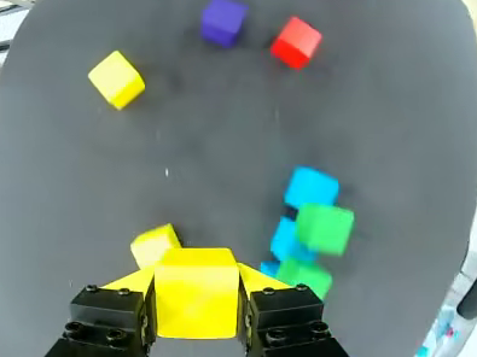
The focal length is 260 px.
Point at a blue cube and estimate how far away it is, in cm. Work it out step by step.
Position in the image: (312, 186)
Edges: (307, 203), (320, 171)
Size in pixels = sqrt((320 - 307)^2 + (203 - 171)^2) = 35 px
True size ≈ 2.5 cm
Depth = focal length * true size / size in pixels = 260 * 2.5 / 35 = 18.6 cm
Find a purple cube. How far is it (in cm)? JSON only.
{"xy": [224, 17], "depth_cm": 17.3}
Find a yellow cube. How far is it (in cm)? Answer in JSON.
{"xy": [118, 81], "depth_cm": 17.3}
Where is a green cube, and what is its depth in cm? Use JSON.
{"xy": [325, 226], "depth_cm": 14.9}
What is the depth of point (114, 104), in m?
0.186
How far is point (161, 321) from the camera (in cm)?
9.0
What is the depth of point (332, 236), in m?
0.150
